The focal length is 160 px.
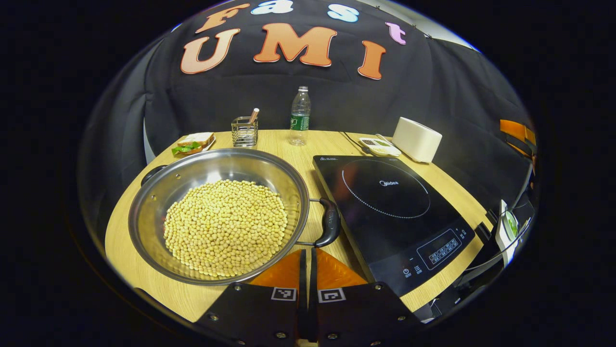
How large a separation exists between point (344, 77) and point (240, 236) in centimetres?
84.8

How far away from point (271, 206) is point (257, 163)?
107 mm

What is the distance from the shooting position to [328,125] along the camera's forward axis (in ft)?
2.63

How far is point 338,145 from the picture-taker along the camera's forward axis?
0.58m

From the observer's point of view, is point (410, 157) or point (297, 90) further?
point (297, 90)

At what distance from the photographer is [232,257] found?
6.22 inches

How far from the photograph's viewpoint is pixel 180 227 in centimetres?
17.0

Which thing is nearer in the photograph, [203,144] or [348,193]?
[348,193]

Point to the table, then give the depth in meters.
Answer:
(279,140), 0.572 meters

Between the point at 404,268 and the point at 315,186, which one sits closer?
the point at 404,268

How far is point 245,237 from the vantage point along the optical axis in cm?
19.1

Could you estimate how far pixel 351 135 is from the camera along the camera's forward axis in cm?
72.0

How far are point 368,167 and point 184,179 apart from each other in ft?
1.32

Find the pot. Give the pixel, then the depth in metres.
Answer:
(219, 214), 0.218 metres

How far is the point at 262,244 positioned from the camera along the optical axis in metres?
0.18

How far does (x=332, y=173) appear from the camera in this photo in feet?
0.97

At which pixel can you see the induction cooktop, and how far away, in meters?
(390, 212), 0.214 meters

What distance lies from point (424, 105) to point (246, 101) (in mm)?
1170

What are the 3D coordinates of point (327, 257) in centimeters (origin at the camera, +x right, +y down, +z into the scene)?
(1.8, 8.0, 11.8)

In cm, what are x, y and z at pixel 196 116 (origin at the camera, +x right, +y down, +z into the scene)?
(-59.4, -36.4, 60.3)
